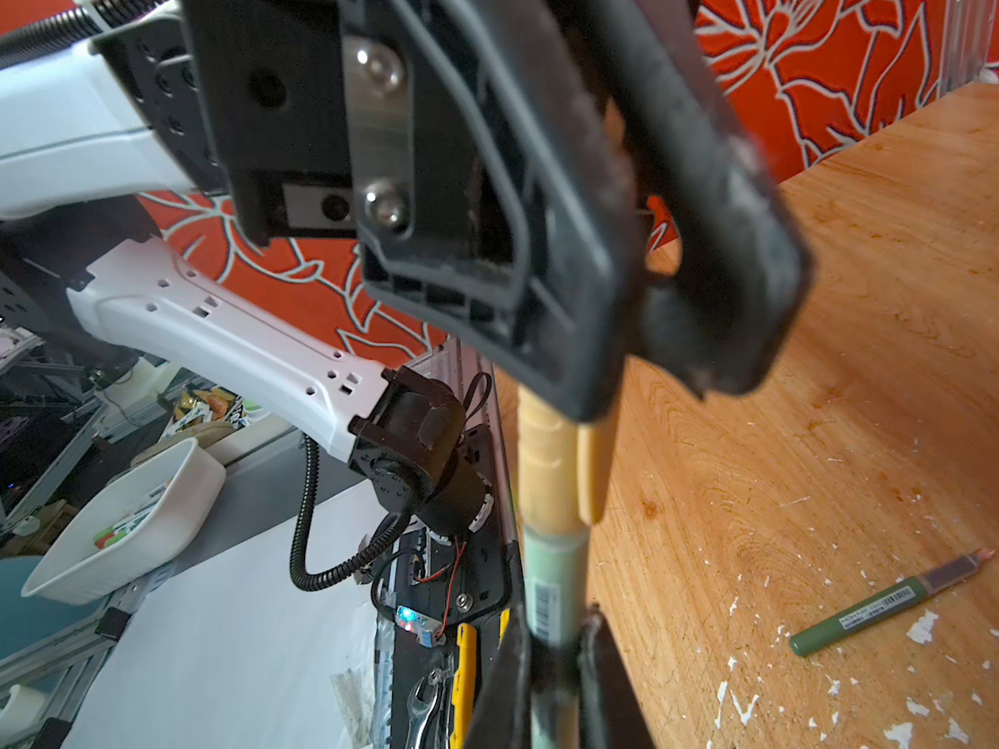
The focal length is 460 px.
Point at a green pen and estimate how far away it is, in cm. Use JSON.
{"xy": [923, 585], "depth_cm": 26.2}
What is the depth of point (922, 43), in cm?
59.8
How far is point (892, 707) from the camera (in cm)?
23.9
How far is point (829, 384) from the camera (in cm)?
38.4
